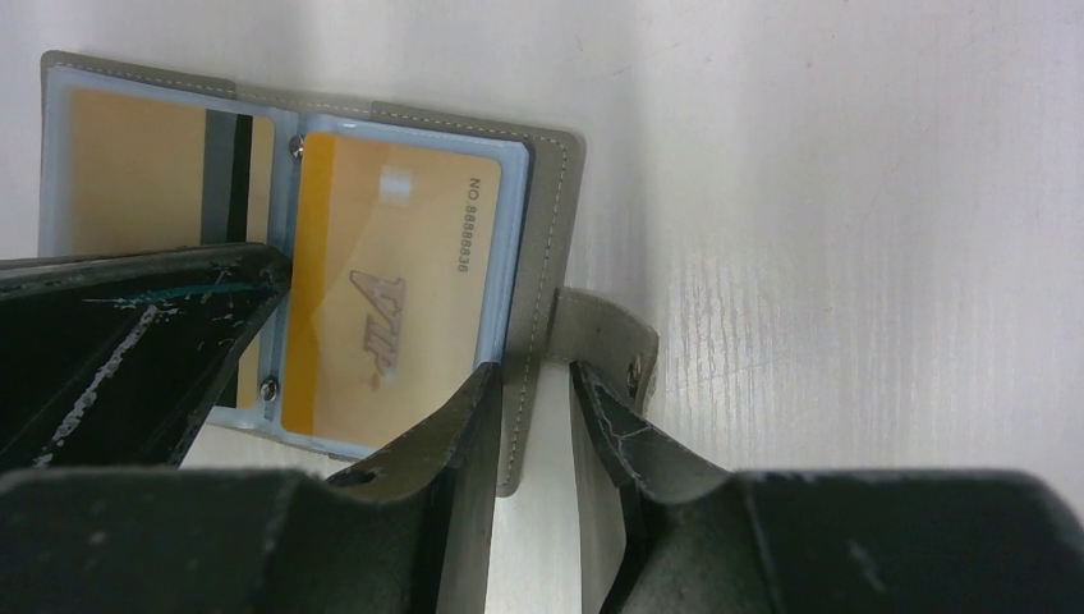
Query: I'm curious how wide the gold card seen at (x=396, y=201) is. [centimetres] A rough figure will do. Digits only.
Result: 5
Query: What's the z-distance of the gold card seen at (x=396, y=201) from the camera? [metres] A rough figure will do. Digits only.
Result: 0.15
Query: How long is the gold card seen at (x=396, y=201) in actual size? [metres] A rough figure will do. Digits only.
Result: 0.08
